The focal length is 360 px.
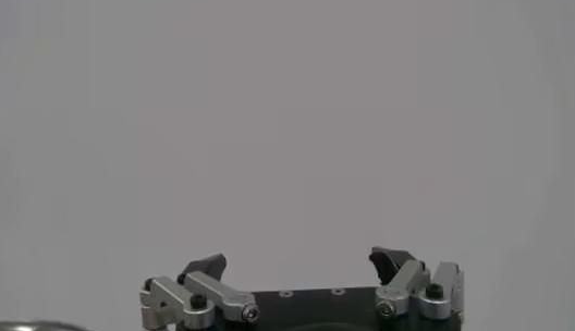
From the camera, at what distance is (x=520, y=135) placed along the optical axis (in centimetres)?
41.4

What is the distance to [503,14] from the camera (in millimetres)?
430

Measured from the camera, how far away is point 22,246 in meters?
0.608

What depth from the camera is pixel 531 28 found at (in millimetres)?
423

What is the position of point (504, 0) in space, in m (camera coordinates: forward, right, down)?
(0.431, 0.257, -0.195)

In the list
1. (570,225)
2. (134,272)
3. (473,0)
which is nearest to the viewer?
(570,225)

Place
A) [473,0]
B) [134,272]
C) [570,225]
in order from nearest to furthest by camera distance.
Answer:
[570,225], [473,0], [134,272]

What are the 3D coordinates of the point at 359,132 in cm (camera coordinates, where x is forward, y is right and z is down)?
(45.9, 9.1, -4.2)

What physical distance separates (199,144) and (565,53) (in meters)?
0.470

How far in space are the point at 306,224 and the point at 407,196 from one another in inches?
5.29

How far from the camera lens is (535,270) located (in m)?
0.404

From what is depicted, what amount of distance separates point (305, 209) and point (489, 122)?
0.246 m

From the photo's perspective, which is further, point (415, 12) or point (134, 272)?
point (134, 272)

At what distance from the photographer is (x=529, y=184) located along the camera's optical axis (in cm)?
40.6

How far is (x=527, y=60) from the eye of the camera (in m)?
0.420

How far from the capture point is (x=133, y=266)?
0.558 metres

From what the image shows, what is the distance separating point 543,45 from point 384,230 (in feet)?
0.923

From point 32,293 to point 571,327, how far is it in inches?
31.22

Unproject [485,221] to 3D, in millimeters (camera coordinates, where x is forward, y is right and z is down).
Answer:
(417, 229, 65)

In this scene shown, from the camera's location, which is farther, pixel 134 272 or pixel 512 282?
pixel 134 272

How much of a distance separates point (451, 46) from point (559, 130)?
153 millimetres

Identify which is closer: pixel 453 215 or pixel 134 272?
pixel 453 215

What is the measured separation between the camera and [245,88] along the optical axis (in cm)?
50.6
